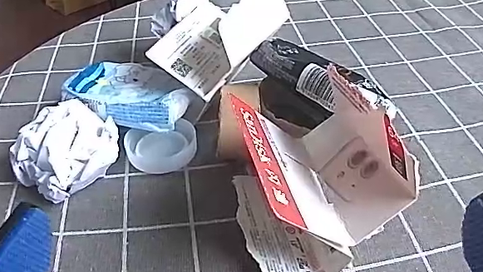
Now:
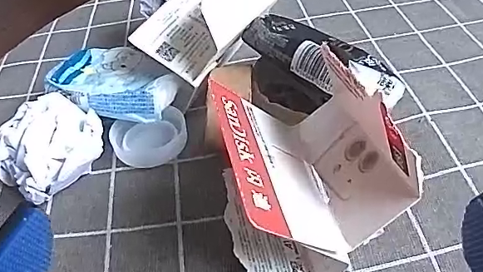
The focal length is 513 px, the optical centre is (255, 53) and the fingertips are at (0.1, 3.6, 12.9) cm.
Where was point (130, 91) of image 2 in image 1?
[146, 102]
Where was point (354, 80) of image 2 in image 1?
[360, 96]
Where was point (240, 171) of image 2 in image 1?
[262, 171]
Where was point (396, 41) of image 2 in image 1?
[387, 69]
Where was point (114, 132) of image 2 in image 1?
[128, 140]
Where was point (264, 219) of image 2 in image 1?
[285, 212]
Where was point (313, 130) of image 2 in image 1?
[316, 142]
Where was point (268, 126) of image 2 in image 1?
[279, 137]
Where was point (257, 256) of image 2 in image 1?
[268, 252]
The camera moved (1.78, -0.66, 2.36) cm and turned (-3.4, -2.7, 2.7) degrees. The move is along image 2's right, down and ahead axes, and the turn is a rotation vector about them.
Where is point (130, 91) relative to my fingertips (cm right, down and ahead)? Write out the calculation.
Same point in image 1: (146, 102)
Lens distortion: small
Corrected for the turn = (146, 102) rotated by (3.4, 2.7, -2.7) degrees = (173, 76)
Shift in x = 173 − 130 = 43 px
Pixels from centre = 173 − 255 = -82 px
Depth = (focal length × move right − pixels from centre × move ahead) / shift = (513 × 1.78 − (-82) × 2.36) / 43 = (913.14 − (-193.52)) / 43 = 1106.66 / 43 = 25.7 cm
Right of the camera = (x − centre x) × depth / focal length = (130 − 255) × 25.7 / 513 = -6.3 cm
Down from the camera = (y − centre y) × depth / focal length = (91 − 53) × 25.7 / 513 = 1.9 cm
From the fingertips = (right, down, depth) − fingertips = (-6.3, 1.9, 25.7) − (0.1, 3.6, 12.9) = (-6.4, -1.7, 12.8) cm
If I closed now, would that point be between the fingertips? no
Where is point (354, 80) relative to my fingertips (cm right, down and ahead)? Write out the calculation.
Same point in image 1: (360, 96)
Lens distortion: small
Corrected for the turn = (360, 96) rotated by (3.4, 2.7, -2.7) degrees = (386, 60)
Shift in x = 386 − 354 = 32 px
Pixels from centre = 386 − 255 = 131 px
Depth = (focal length × move right − pixels from centre × move ahead) / shift = (513 × 1.78 − 131 × 2.36) / 32 = (913.14 − 309.16) / 32 = 603.98 / 32 = 18.9 cm
Right of the camera = (x − centre x) × depth / focal length = (354 − 255) × 18.9 / 513 = 3.6 cm
Down from the camera = (y − centre y) × depth / focal length = (80 − 53) × 18.9 / 513 = 1.0 cm
From the fingertips = (right, down, depth) − fingertips = (3.6, 1.0, 18.9) − (0.1, 3.6, 12.9) = (3.5, -2.6, 6.0) cm
If I closed now, would that point be between the fingertips? no
